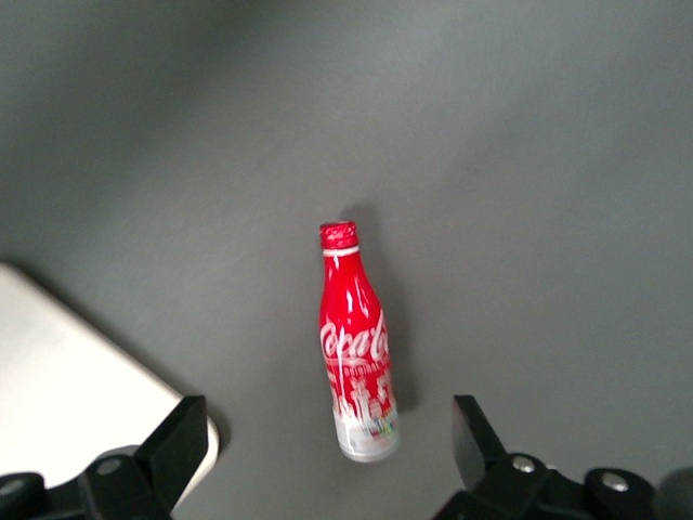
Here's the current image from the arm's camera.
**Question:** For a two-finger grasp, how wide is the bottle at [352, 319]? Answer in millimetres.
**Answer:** 48 millimetres

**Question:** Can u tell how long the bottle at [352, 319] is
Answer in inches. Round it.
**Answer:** 7 inches

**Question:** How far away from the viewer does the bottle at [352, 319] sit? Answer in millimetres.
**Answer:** 292 millimetres

